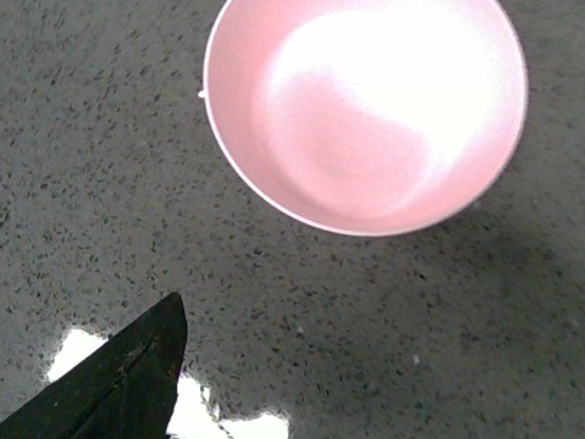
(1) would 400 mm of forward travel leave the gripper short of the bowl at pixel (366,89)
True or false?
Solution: False
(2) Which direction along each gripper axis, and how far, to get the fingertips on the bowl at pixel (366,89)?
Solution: Left: 7 mm / down: 24 mm / forward: 167 mm
